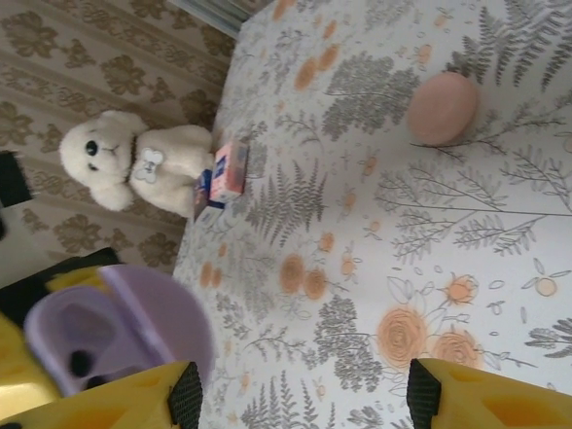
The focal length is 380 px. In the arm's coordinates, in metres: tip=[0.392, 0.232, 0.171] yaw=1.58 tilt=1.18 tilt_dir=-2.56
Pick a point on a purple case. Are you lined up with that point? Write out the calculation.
Purple case: pixel (90, 338)
Going straight down, the gripper lands at: (563, 391)
Error right in the picture ≈ -0.038 m
Error up in the picture ≈ 0.010 m
Picture right, in the arm's axes = (cos(yaw), sin(yaw)) = (cos(1.58), sin(1.58)) = (-0.009, 1.000)
Picture up, in the arm's axes = (-sin(yaw), cos(yaw)) = (-1.000, -0.009)
Move = error right * picture right + error up * picture up = -0.038 * (-0.009, 1.000) + 0.010 * (-1.000, -0.009) = (-0.010, -0.038) m
Target = tip + move = (0.392, 0.232) + (-0.010, -0.038) = (0.382, 0.194) m
Length of the move = sqrt((-0.010)^2 + (-0.038)^2) = 0.039 m
Lined up (within 0.02 m)? 0.039 >= 0.02, so no
